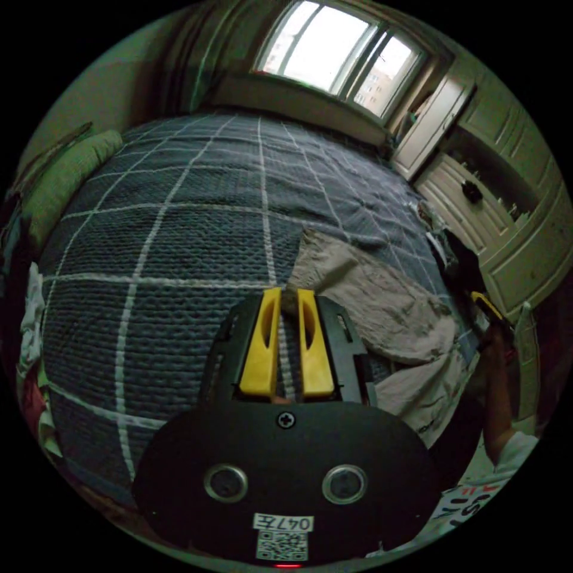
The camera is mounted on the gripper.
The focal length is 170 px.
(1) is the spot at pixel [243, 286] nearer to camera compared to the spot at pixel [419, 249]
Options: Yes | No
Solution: Yes
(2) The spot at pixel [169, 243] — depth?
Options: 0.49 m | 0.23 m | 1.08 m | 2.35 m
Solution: 0.23 m
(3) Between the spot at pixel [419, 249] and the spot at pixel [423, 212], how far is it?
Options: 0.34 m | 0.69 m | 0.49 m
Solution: 0.49 m
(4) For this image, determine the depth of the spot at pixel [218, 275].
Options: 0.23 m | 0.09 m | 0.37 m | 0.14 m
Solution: 0.23 m
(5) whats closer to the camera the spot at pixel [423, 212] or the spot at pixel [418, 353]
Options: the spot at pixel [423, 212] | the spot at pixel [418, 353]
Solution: the spot at pixel [418, 353]
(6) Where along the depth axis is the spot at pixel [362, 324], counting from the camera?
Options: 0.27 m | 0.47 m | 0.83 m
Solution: 0.27 m
